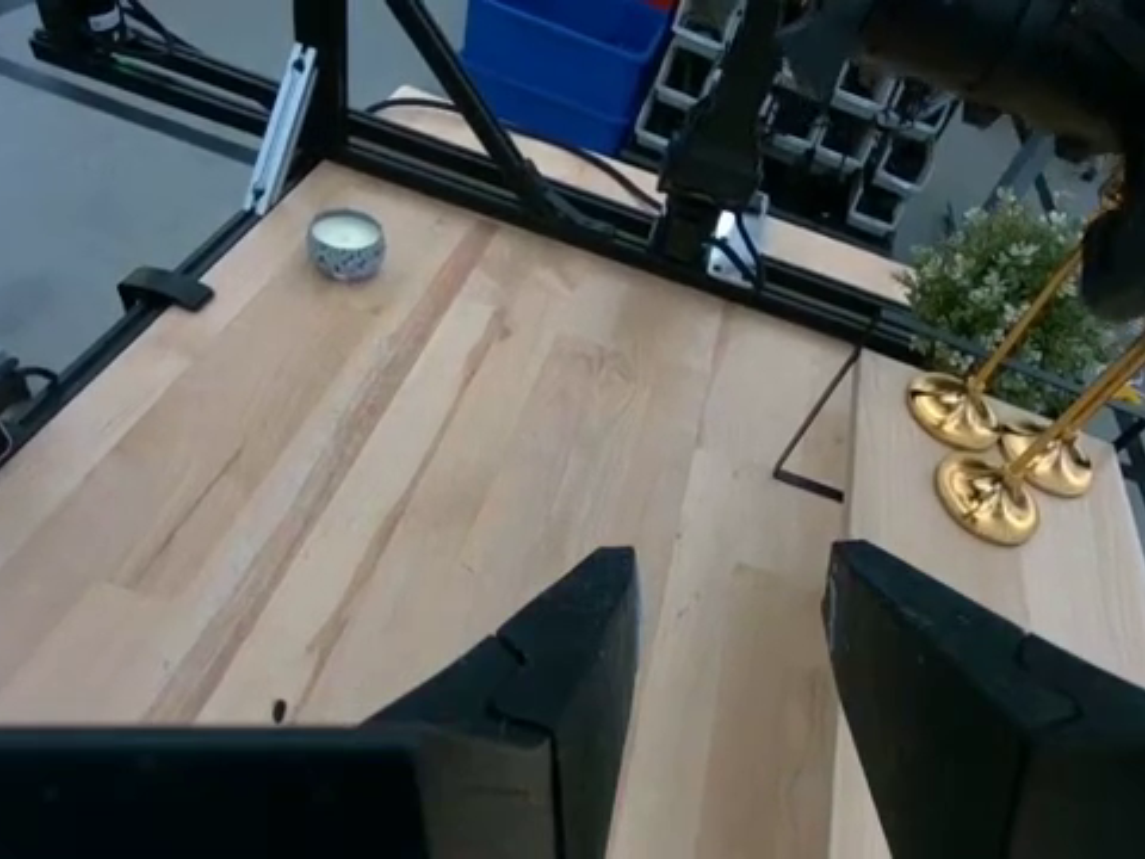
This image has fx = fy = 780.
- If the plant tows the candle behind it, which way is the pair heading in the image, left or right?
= right
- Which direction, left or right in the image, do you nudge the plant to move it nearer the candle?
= left
